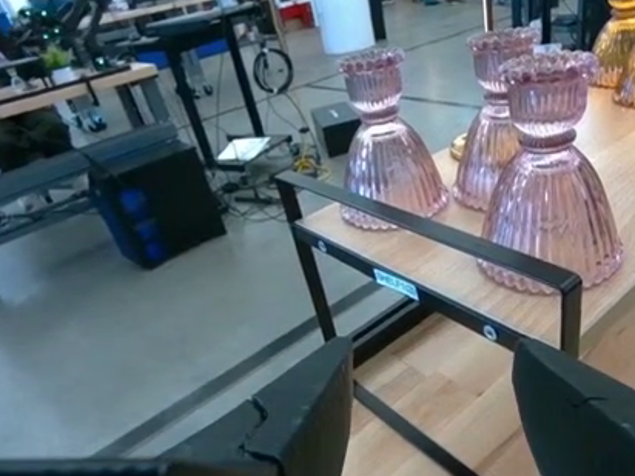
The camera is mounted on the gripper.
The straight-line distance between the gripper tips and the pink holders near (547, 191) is 14.1 centimeters.
